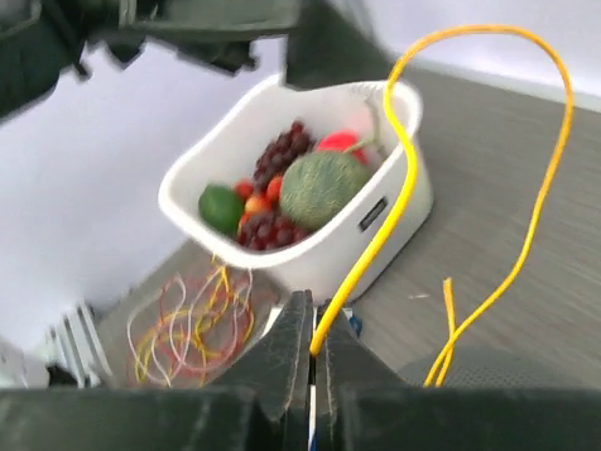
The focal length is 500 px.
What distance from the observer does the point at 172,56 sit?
805mm

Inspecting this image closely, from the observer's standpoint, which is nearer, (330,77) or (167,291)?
(330,77)

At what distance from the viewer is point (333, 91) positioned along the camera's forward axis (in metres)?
0.684

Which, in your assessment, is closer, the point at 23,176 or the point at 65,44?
the point at 65,44

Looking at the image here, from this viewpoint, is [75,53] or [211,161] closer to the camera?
[75,53]

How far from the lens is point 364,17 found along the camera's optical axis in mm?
934

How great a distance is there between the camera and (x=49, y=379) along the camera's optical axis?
574mm

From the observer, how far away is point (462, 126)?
70.3 cm

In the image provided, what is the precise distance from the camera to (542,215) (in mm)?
546

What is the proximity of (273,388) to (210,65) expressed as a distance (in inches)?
9.76

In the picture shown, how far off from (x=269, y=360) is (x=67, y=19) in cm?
30.6

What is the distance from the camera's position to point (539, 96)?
667 millimetres

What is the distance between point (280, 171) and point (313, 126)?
0.093 m

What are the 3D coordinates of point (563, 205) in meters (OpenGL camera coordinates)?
(0.295, 0.023, -0.540)

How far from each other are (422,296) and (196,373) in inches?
12.31

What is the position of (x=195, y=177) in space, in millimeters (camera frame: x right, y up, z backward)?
(-155, 70, -741)

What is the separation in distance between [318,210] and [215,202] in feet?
0.593

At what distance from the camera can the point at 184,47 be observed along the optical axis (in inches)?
10.40

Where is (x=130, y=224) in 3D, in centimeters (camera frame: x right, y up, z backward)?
(-29.9, 0.2, -88.6)

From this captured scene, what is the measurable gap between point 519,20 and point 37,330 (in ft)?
2.993

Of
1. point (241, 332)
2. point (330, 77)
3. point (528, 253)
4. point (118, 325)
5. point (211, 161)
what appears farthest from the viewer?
point (118, 325)

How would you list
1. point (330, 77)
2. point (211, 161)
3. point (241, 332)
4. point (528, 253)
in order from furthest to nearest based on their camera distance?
point (211, 161)
point (241, 332)
point (528, 253)
point (330, 77)

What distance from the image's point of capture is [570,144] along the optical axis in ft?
1.931
